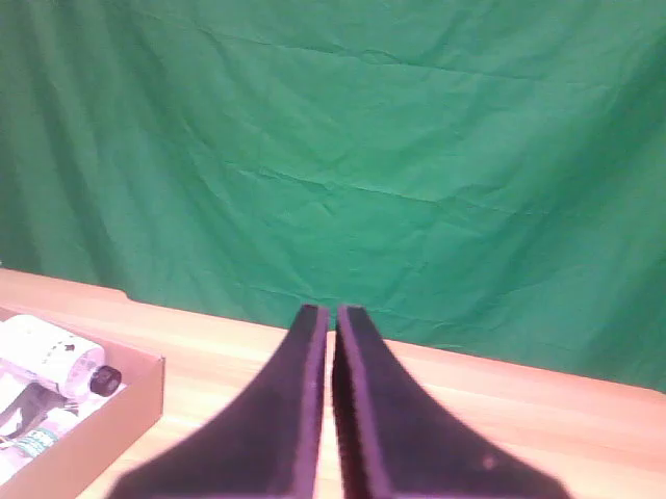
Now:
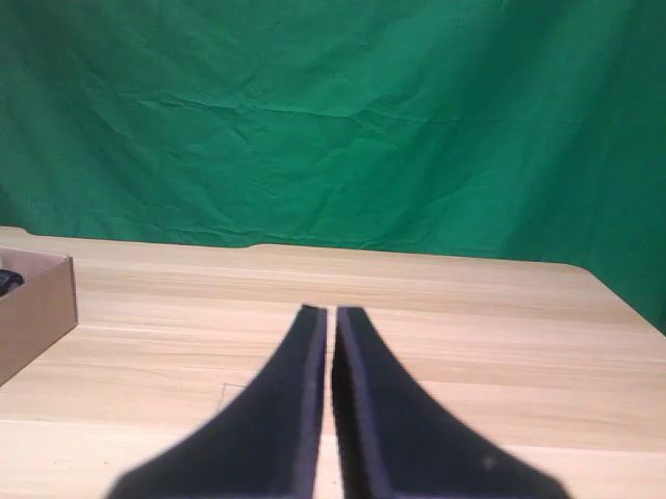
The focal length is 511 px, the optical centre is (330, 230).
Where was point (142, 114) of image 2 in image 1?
[239, 182]
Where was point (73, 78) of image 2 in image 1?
[183, 145]
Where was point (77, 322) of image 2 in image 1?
[162, 414]
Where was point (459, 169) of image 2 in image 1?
[545, 263]
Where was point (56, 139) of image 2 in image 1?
[162, 197]
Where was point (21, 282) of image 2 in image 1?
[119, 379]
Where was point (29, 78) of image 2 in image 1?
[145, 142]
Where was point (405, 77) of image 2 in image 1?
[496, 169]
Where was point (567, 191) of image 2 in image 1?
[664, 298]
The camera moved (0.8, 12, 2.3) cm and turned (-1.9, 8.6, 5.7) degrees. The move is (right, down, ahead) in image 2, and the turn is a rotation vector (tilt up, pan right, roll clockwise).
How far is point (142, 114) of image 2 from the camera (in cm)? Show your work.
In image 1: (239, 182)
Lens distortion: small
With the camera's turn undone = (239, 182) rotated by (1.9, -8.6, -5.7) degrees = (151, 176)
Parallax in y = 176 - 114 = 62 px
Pixels from centre = 176 - 230 = -54 px
Depth = (focal length * move down - pixels from centre * move ahead) / parallax = (511 * 12 - (-54) * 2.3) / 62 = (6132 - (-124.2)) / 62 = 6256.2 / 62 = 100.9 cm
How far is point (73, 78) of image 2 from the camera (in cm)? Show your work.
In image 1: (183, 145)
Lens distortion: small
With the camera's turn undone = (183, 145) rotated by (1.9, -8.6, -5.7) degrees = (85, 142)
Parallax in y = 142 - 78 = 64 px
Pixels from centre = 142 - 230 = -88 px
Depth = (focal length * move down - pixels from centre * move ahead) / parallax = (511 * 12 - (-88) * 2.3) / 64 = (6132 - (-202.4)) / 64 = 6334.4 / 64 = 99.0 cm
